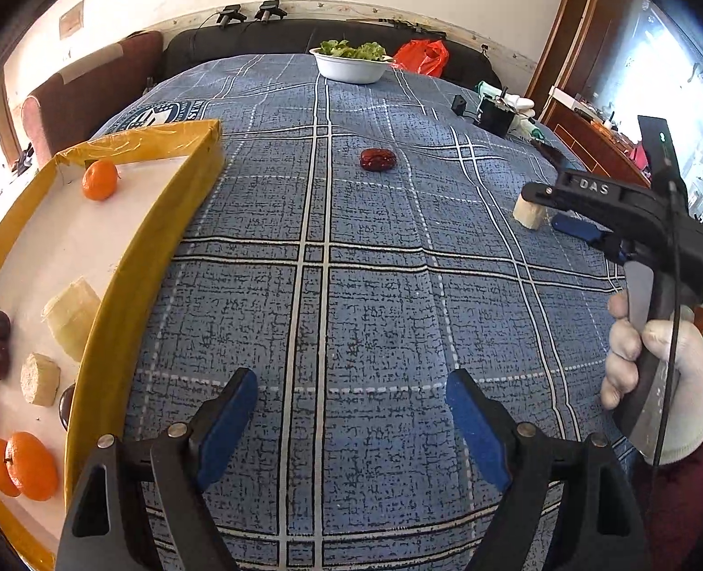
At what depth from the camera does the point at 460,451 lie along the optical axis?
0.357 ft

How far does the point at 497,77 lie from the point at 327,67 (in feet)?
4.53

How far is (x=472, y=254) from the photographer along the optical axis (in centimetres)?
18.6

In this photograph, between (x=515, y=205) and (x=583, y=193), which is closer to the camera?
(x=583, y=193)

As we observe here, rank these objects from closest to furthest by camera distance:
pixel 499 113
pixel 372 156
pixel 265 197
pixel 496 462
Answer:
pixel 496 462
pixel 265 197
pixel 372 156
pixel 499 113

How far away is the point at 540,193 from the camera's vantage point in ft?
0.60

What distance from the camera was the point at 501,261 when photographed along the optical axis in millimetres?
187

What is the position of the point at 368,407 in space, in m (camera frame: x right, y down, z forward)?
(0.008, 0.055, 0.118)

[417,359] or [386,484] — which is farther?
[417,359]

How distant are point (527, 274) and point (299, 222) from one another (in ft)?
0.57

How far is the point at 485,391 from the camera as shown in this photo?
12.9cm

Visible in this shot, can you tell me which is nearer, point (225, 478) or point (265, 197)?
point (225, 478)

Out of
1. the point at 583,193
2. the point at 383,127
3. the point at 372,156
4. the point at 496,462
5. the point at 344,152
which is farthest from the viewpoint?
the point at 383,127

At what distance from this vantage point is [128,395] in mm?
95

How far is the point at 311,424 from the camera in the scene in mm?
110

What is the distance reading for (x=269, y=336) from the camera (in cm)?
13.1

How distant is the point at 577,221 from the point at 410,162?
0.577 ft

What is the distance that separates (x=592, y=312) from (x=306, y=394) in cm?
24.3

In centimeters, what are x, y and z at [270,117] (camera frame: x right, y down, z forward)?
(-8.7, -18.1, 25.3)

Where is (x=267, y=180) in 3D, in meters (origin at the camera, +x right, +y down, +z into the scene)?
(-0.065, -0.082, 0.199)

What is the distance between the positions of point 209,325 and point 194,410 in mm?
44

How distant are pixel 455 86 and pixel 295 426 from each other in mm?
699

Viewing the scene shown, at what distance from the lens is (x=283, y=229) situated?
17.3 centimetres
